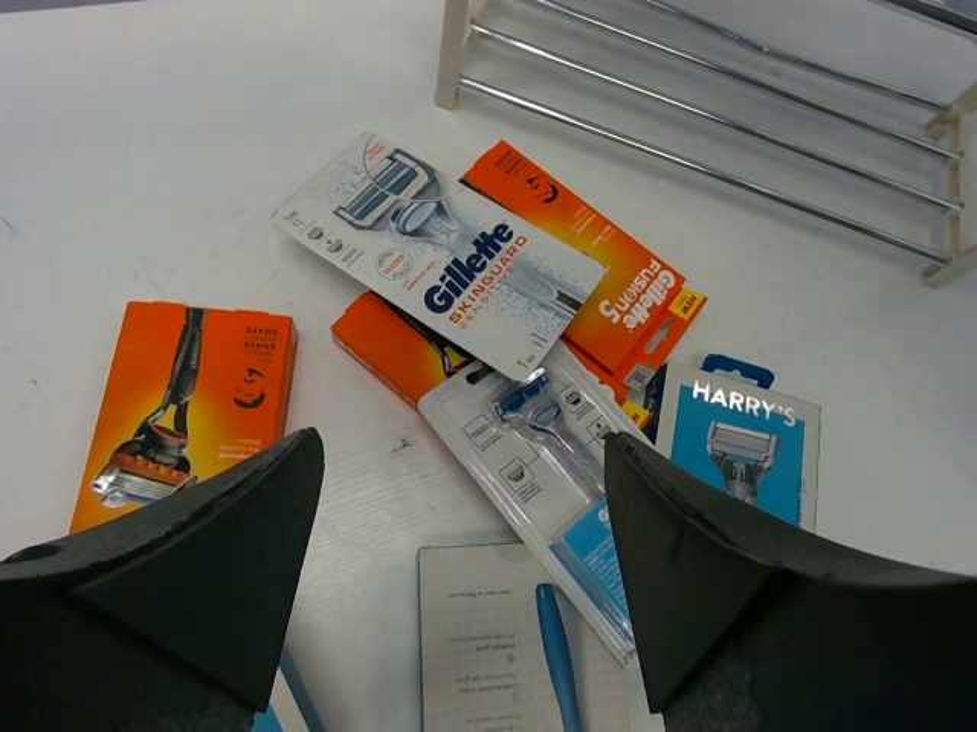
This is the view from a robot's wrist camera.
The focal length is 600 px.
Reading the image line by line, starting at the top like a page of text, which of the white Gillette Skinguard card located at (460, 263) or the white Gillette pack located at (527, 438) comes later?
The white Gillette pack.
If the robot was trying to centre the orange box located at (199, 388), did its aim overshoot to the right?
Yes.
